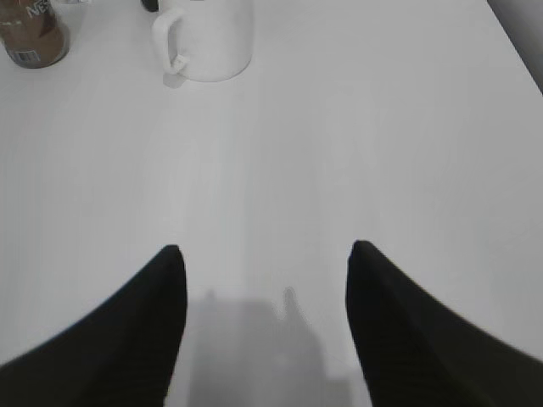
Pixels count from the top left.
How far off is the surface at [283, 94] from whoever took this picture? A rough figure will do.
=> Roughly 0.40 m from the viewpoint.
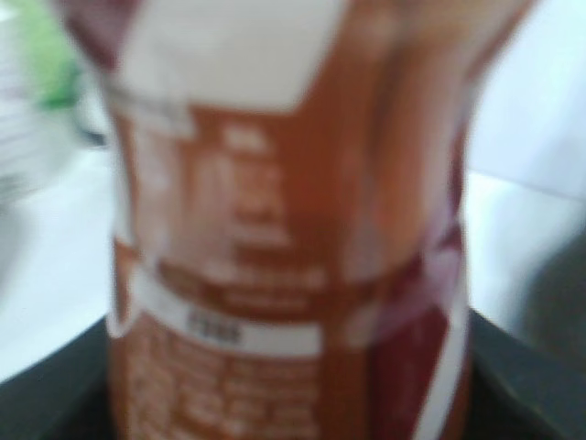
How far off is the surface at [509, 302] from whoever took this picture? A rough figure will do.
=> Roughly 0.20 m from the viewpoint.
